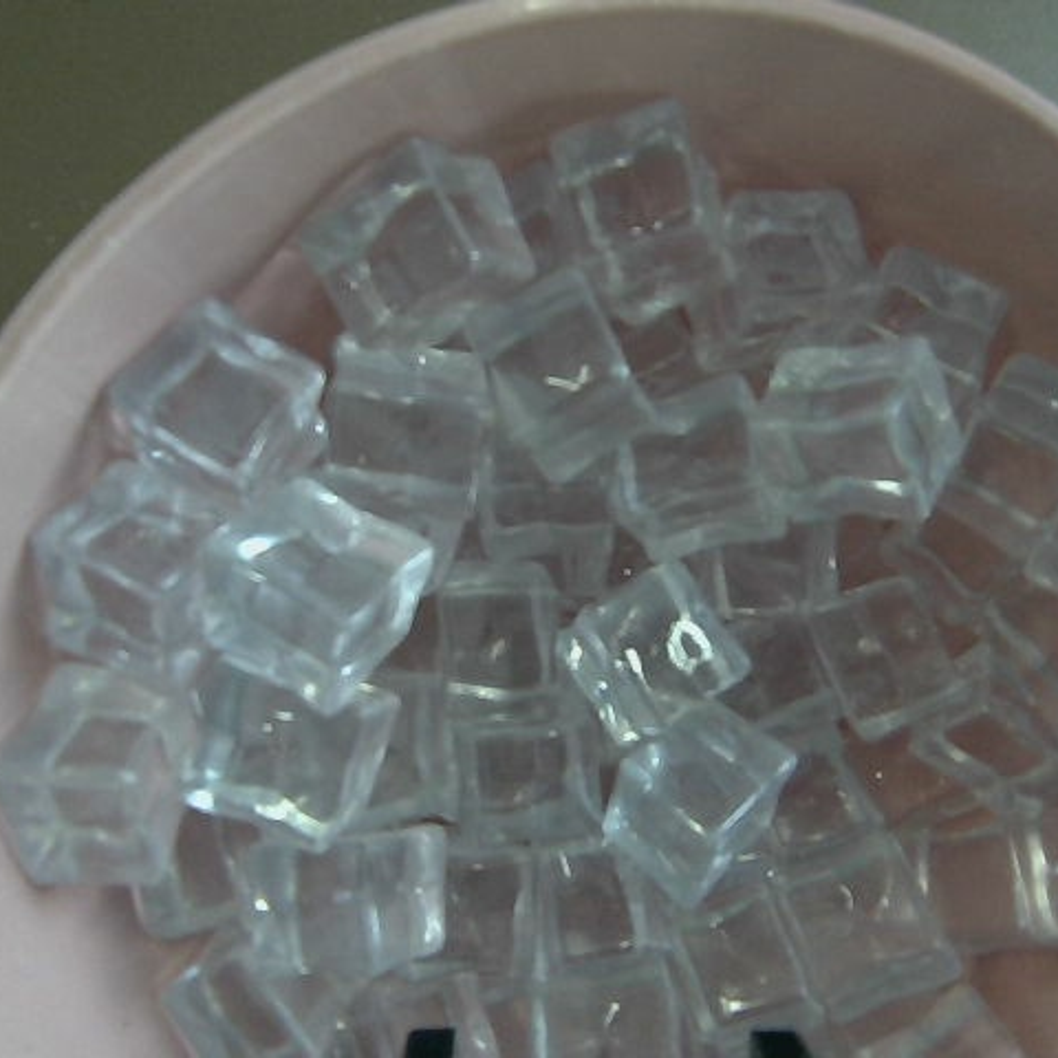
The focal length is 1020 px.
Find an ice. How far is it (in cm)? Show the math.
Pixel: (84, 776)
Edges: (66, 882), (105, 668)
Span in pixels = √((105 − 66)² + (882 − 668)²) = 218 px
Real span ≈ 3.1 cm
Distance from the camera = focal length × real span ÷ span in pixels = 1020 × 3.1 ÷ 218 = 14.5 cm
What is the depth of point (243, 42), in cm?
20.5
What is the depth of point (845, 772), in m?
0.18
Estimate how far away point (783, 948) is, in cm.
17.8
